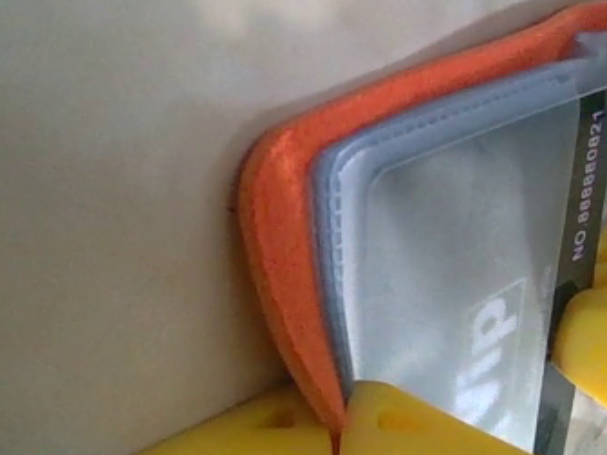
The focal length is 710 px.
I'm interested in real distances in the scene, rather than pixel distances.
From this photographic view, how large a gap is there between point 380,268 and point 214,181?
2.5cm

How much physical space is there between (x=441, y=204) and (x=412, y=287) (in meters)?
0.011

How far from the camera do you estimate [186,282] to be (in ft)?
0.230

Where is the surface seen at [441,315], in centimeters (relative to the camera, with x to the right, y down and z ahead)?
(1.9, 1.2, 9.7)

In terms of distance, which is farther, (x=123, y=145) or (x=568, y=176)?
(x=568, y=176)

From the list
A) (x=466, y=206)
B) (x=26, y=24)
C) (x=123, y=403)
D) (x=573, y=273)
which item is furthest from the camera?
(x=573, y=273)

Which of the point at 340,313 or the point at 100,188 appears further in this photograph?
the point at 340,313

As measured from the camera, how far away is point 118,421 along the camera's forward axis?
70 millimetres

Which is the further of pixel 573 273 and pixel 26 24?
pixel 573 273

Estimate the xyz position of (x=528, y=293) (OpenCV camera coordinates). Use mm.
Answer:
(36, 10, 114)

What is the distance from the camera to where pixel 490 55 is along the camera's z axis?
0.308ft

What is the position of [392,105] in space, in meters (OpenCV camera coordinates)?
(0.010, -0.014, 0.081)

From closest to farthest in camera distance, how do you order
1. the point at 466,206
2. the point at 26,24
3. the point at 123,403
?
the point at 26,24
the point at 123,403
the point at 466,206

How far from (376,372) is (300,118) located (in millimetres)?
36

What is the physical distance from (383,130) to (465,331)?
0.128 feet

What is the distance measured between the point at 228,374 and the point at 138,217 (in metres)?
0.026

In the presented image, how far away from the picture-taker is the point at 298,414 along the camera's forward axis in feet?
0.277

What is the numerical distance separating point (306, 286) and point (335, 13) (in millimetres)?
29

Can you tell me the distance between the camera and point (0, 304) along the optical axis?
0.181ft

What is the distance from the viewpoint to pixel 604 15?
117 millimetres

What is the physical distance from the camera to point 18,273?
5.5 centimetres

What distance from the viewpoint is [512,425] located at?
5.01 inches

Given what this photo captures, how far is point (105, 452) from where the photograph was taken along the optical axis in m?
0.070
